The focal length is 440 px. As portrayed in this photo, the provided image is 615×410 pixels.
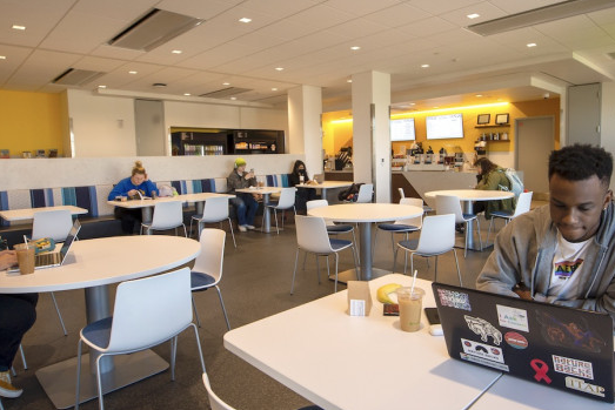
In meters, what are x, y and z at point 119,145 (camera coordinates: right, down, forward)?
(-4.34, -1.37, 9.78)

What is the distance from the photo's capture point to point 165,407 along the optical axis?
2188mm

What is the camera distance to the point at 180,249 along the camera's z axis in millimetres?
2415

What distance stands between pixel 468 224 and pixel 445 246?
72.4 inches

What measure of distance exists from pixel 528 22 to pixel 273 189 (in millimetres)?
4183

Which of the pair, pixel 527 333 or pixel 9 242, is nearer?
pixel 527 333

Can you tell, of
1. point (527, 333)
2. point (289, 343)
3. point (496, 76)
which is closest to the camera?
point (527, 333)

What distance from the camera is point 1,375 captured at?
87.2 inches

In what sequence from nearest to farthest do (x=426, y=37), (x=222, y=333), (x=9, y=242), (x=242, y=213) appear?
(x=222, y=333) < (x=9, y=242) < (x=426, y=37) < (x=242, y=213)

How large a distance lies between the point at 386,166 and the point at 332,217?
560 centimetres

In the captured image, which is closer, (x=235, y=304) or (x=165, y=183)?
(x=235, y=304)

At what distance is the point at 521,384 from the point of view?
41.3 inches

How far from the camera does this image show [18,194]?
19.9 ft

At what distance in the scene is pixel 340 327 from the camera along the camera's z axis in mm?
1400

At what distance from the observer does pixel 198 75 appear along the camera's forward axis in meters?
8.32

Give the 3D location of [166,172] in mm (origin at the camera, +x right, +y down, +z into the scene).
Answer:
(-2590, -596, 7819)

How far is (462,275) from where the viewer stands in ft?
15.5

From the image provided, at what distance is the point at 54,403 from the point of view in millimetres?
2173

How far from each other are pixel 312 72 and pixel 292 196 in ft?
8.94

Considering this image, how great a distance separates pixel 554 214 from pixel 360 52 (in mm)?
6249

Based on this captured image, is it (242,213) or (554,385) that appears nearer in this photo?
(554,385)

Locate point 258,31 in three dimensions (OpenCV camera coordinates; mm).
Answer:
(-661, -2254, 5780)

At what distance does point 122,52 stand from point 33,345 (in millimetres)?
4803
